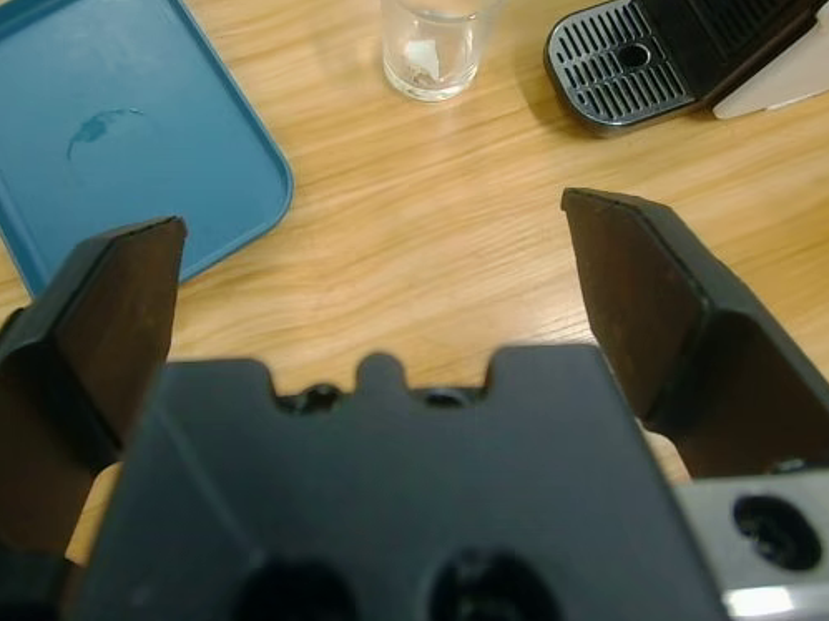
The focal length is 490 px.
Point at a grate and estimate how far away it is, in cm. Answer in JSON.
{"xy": [612, 68], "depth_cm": 31.0}
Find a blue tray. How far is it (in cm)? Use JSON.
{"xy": [95, 110], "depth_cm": 32.8}
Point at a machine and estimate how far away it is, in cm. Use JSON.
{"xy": [760, 10], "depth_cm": 24.5}
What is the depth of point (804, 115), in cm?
32.9
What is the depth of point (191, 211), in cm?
31.2
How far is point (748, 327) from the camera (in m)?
0.069
